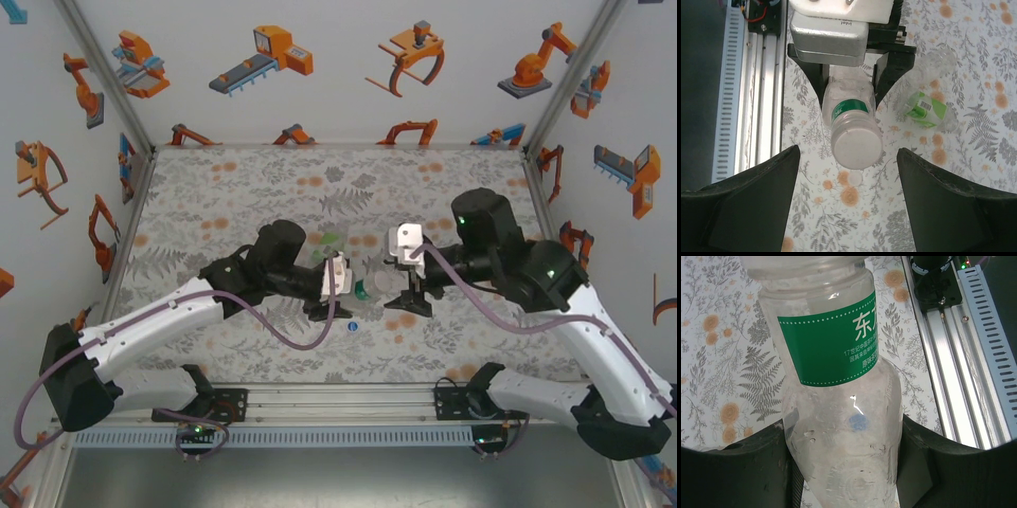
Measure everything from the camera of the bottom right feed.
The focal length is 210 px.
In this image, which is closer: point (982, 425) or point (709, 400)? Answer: Point (982, 425).
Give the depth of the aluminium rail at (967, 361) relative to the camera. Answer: 0.34 m.
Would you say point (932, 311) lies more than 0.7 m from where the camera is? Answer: No.
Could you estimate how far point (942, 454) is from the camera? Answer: 0.06 m.
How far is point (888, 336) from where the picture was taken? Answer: 0.37 m.
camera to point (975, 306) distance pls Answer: 0.35 m.
